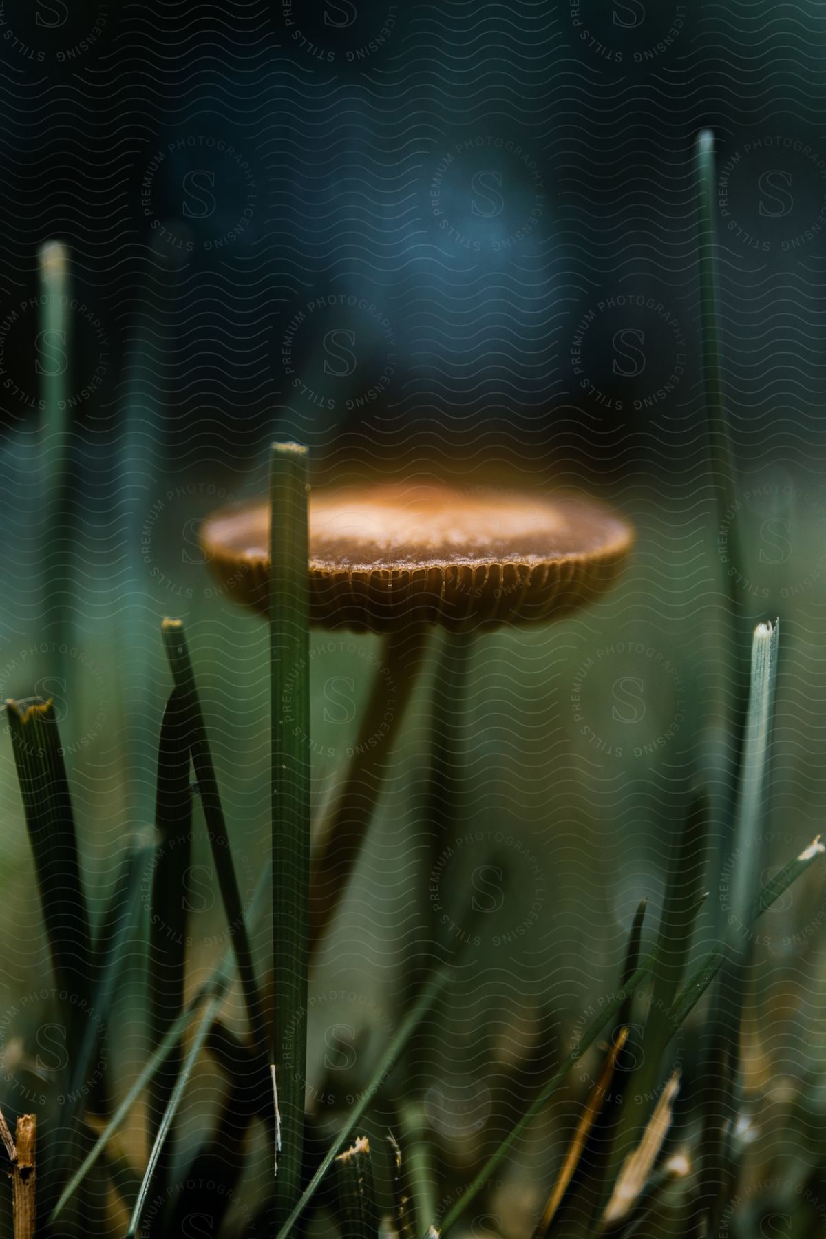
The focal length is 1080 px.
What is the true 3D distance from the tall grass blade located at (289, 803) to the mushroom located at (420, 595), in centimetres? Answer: about 1.4 cm
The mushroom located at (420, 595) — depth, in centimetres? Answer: about 6.2 cm
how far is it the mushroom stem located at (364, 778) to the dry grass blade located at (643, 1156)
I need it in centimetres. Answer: about 2.8 cm
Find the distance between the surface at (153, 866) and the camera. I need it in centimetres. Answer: about 6.5 cm
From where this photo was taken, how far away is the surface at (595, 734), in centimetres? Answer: about 6.6 cm
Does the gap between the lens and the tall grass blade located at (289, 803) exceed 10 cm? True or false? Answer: false
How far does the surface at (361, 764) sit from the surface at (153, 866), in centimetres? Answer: about 1.4 cm
